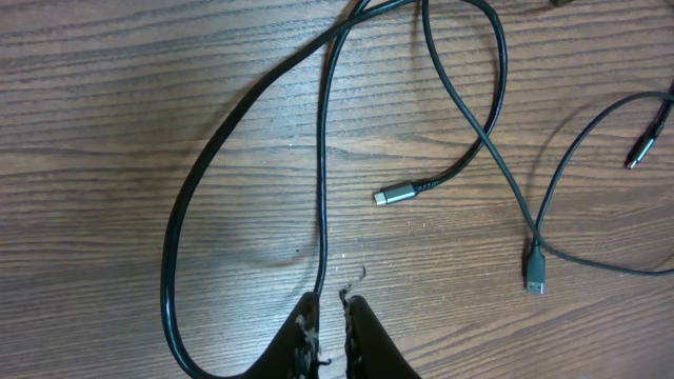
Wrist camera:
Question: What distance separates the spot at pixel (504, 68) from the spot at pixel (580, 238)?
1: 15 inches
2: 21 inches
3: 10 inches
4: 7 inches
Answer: 4

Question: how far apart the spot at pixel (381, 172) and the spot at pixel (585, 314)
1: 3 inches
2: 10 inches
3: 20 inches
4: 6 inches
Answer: 2

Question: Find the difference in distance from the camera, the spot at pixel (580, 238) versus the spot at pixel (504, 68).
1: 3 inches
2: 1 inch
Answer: 1

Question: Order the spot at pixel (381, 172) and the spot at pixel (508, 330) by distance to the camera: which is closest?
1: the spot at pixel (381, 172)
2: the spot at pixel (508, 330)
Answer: 1

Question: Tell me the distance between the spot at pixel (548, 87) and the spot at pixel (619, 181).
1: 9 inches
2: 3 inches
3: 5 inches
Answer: 3

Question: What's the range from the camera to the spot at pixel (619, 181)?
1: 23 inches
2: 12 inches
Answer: 2

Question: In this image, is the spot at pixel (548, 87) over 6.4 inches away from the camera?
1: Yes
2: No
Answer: 1

